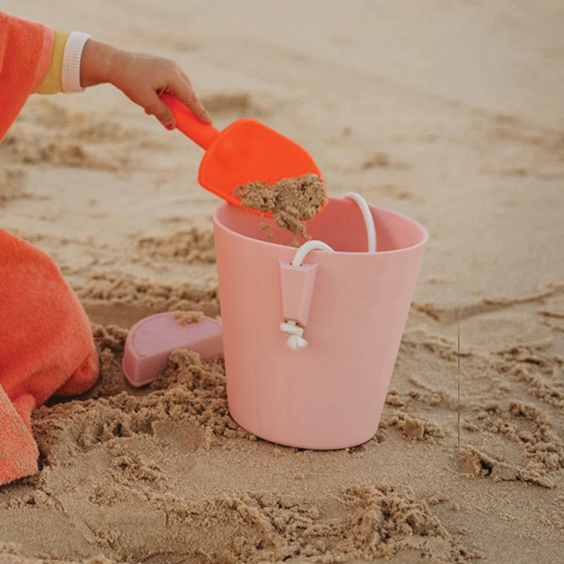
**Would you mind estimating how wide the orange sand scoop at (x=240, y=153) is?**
Approx. 72 mm.

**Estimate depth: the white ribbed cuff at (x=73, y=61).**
Approx. 1058 mm.

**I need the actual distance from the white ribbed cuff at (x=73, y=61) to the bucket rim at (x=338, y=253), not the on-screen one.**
Approx. 286 mm.

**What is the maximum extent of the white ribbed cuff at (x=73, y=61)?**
Approx. 50 mm.

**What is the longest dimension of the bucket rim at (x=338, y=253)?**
Approx. 170 mm.

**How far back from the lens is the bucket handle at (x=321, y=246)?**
Approx. 962 mm.

